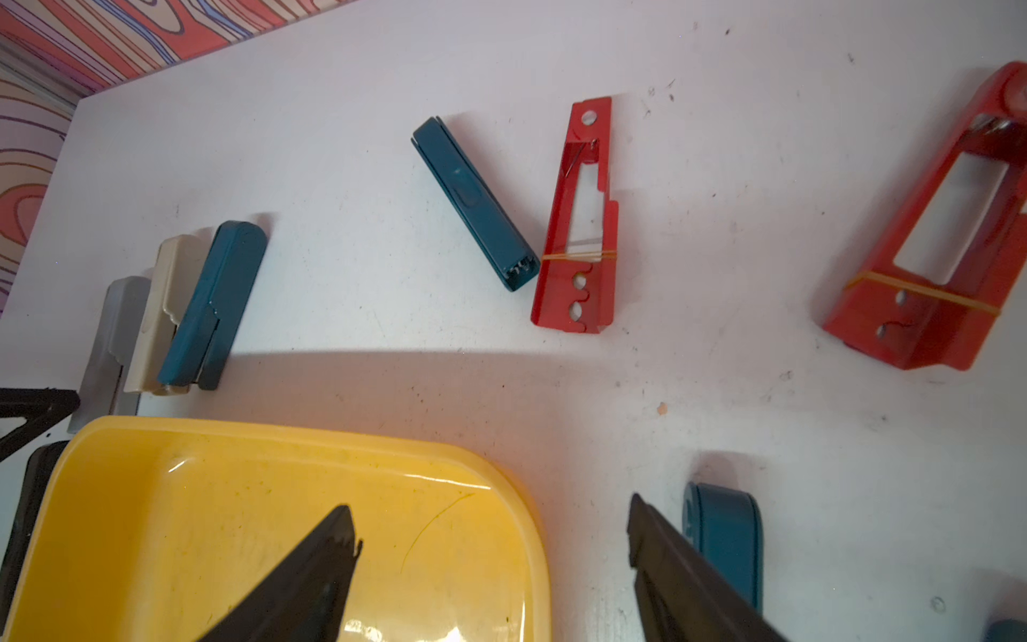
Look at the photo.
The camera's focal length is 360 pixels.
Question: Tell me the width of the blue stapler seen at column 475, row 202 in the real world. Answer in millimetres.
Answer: 25

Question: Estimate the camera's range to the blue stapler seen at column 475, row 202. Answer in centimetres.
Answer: 24.3

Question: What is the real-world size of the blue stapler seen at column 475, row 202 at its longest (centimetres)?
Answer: 14.2

